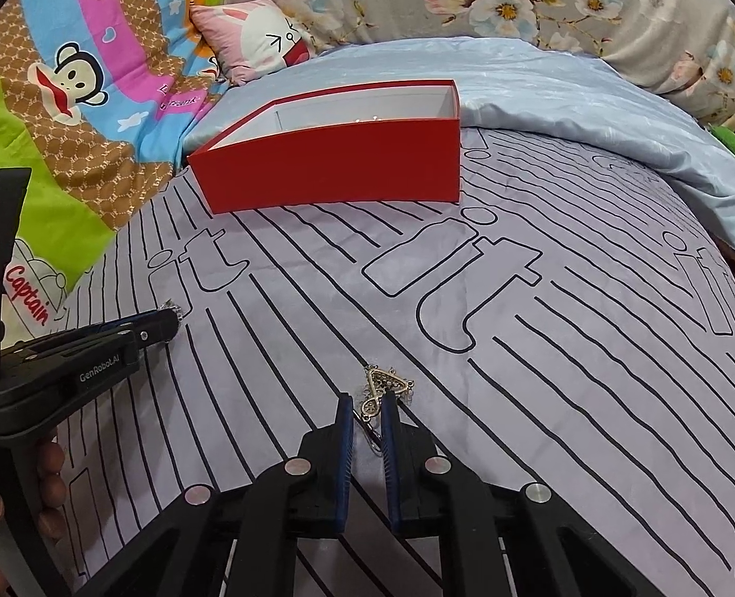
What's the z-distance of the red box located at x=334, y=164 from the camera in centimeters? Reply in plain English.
The distance between the lens and the red box located at x=334, y=164 is 22.6 centimeters.
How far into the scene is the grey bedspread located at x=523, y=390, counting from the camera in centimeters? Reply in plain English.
Measured from the camera, the grey bedspread located at x=523, y=390 is 12.9 centimeters away.
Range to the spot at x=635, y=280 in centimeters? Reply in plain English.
Seen from the camera, the spot at x=635, y=280 lies at a depth of 15.5 centimeters.
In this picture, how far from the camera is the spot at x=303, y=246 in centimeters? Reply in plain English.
The range from the camera to the spot at x=303, y=246 is 21.9 centimeters.
